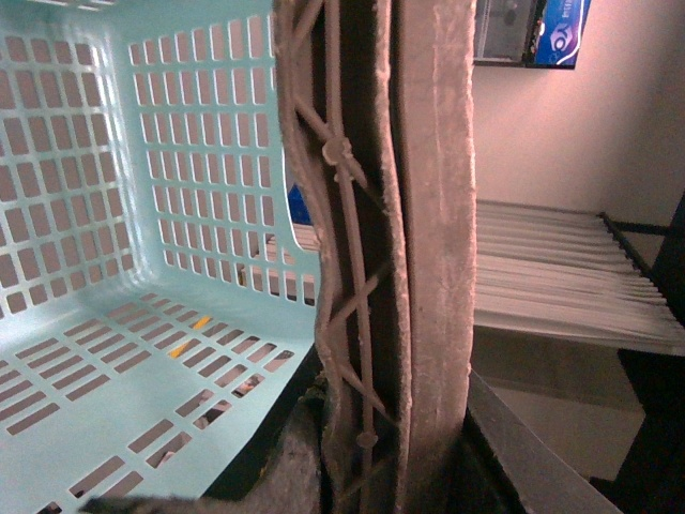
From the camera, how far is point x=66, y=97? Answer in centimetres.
Looks like 29.1 cm.
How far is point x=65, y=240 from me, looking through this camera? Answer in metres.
Close to 0.313 m.
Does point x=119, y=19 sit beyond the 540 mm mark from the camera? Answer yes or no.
No.
